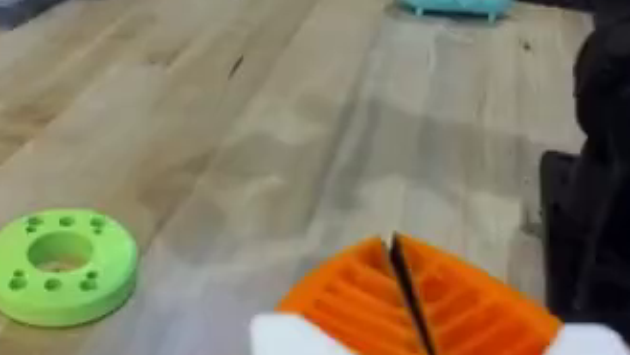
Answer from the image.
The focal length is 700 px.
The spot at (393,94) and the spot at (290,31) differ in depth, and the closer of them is the spot at (393,94).
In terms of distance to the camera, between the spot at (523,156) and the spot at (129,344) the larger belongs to the spot at (523,156).
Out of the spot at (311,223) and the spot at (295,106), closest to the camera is the spot at (311,223).
